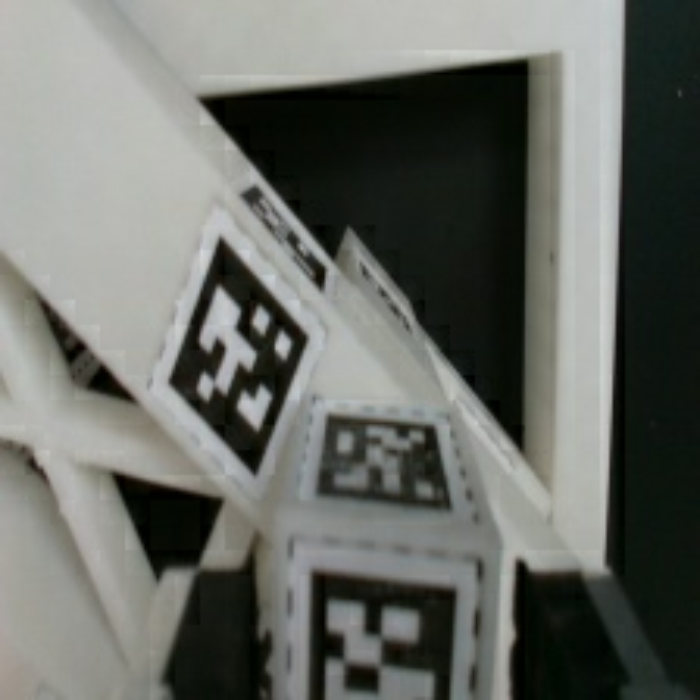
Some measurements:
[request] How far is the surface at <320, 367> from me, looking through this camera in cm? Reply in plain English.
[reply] It's roughly 9.5 cm from the lens.
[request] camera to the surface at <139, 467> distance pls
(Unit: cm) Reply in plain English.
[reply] Depth: 10.7 cm.
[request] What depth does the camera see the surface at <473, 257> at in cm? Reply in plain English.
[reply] Maybe 19.3 cm.
